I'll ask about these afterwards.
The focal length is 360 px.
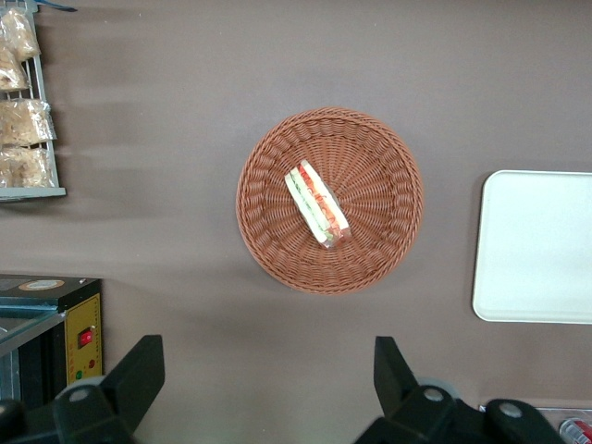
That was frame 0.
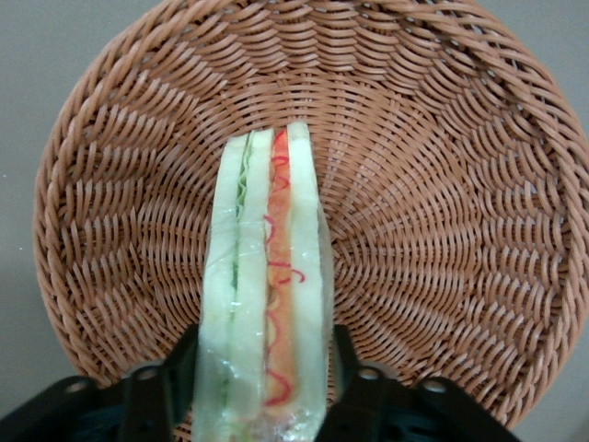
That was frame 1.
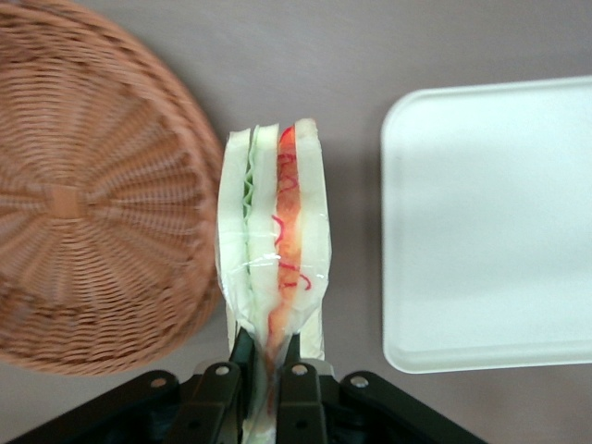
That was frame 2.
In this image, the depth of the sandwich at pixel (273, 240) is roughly 0.147 m.
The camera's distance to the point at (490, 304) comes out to 0.343 m.
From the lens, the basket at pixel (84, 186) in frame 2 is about 0.296 m away.
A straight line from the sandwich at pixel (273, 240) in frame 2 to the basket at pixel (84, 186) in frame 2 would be 0.228 m long.
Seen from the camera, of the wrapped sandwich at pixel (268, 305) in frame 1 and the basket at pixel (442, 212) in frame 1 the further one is the basket.
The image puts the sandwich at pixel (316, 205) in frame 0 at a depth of 0.522 m.
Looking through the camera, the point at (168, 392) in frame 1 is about 0.113 m away.
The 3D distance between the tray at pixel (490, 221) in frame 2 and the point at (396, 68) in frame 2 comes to 0.156 m.
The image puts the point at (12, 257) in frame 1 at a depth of 0.251 m.
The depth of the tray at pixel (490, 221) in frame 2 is 0.317 m.
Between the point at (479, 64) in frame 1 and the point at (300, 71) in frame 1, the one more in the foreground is the point at (479, 64) in frame 1.
